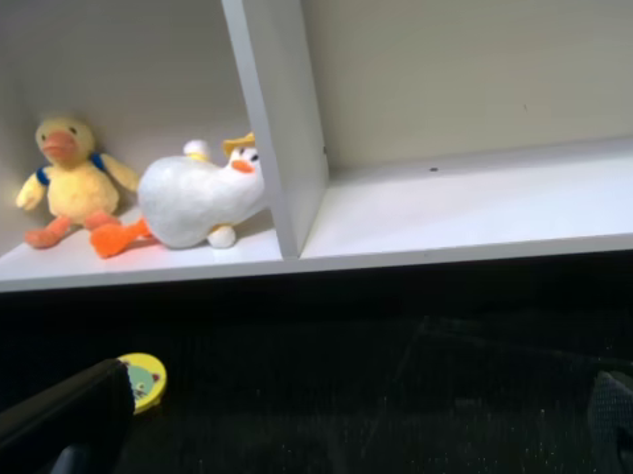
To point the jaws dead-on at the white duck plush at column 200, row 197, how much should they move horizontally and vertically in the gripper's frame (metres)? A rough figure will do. Left 0.11 m / down 0.06 m.
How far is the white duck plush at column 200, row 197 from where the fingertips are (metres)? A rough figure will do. 0.27 m.
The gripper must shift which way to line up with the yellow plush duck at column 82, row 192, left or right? Left.
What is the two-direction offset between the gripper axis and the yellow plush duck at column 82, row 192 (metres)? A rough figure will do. Left 0.26 m / down 0.09 m.
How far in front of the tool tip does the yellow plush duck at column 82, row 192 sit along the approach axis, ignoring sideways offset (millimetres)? 320 mm.
